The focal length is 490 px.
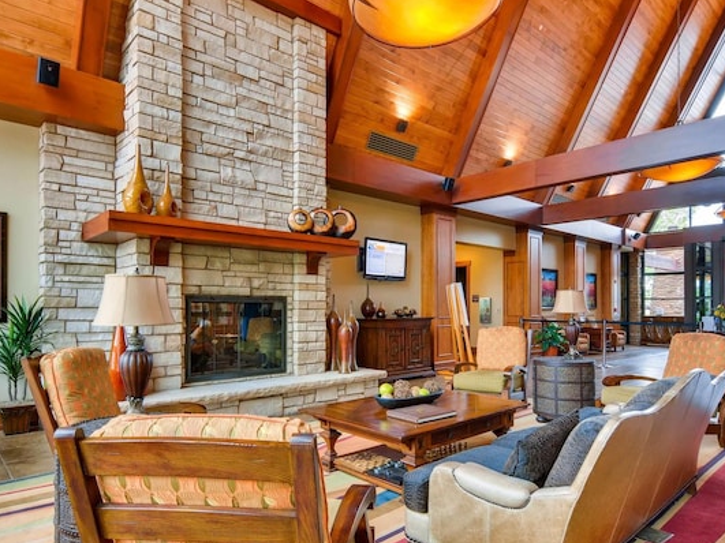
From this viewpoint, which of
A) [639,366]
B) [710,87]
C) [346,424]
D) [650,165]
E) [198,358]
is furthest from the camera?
[710,87]

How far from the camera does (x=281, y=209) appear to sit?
555 cm

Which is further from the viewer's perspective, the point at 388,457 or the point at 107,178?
the point at 107,178

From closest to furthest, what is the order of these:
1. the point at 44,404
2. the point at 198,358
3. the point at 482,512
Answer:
the point at 482,512
the point at 44,404
the point at 198,358

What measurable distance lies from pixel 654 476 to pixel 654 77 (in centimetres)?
981

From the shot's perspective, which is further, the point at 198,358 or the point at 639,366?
the point at 639,366

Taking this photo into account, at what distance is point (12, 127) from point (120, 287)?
284 centimetres

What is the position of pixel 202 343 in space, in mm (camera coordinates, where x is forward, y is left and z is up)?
(4958, 1649, -739)

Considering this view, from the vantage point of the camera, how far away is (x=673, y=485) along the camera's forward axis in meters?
2.73

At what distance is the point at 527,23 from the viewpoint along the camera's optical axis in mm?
7548

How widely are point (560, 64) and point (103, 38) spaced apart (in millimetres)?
7130

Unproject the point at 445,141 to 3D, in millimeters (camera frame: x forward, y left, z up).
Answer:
(8090, -1362, 2143)

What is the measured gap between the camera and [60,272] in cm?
446

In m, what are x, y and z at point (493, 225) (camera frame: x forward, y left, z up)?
(10.43, -2.76, 0.97)

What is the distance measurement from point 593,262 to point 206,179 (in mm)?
11591

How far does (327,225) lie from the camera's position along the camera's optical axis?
551cm

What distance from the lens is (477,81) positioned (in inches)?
299

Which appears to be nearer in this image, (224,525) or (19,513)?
(224,525)

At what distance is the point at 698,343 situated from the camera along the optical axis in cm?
450

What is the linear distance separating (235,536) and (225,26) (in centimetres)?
527

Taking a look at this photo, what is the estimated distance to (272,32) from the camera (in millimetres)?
5504

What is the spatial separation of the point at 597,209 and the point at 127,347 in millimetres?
9019

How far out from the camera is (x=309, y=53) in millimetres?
5776
